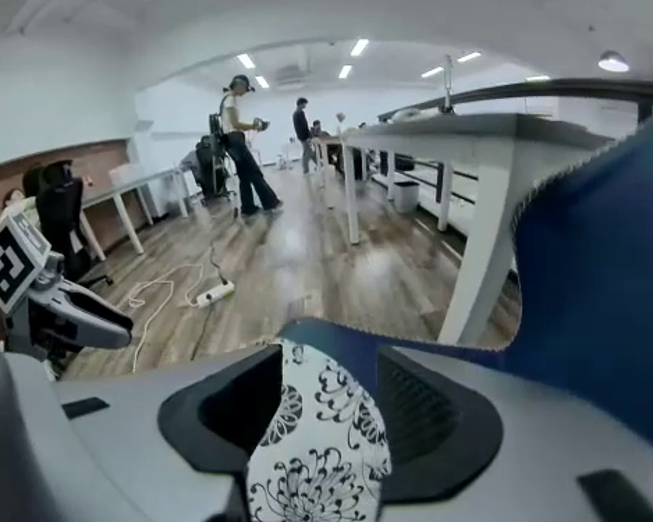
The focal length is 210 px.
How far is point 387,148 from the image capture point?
537mm

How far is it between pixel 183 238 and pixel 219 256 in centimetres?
90.7

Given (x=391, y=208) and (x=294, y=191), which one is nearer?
(x=391, y=208)

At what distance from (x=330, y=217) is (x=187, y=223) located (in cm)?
205.2

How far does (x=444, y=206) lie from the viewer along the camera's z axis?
54.27 inches

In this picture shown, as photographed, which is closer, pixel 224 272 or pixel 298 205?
pixel 224 272

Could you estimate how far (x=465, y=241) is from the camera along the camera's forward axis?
132.9 cm

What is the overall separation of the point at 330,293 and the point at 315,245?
0.549m

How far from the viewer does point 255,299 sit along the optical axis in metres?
1.113

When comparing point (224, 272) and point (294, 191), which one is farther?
point (294, 191)

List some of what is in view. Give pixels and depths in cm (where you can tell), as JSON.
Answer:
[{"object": "cushion", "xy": [308, 475]}, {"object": "table leg", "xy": [483, 252], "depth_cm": 23.9}]

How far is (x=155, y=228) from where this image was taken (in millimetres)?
2607

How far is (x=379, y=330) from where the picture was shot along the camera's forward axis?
86.0cm

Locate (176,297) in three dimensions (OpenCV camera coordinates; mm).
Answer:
(-973, 248, 1191)

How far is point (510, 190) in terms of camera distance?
0.596 ft

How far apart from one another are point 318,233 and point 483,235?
154.0 cm

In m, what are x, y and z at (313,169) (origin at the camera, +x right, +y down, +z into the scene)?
(-0.296, -2.171, 4.669)

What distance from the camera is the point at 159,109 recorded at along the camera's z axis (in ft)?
8.794
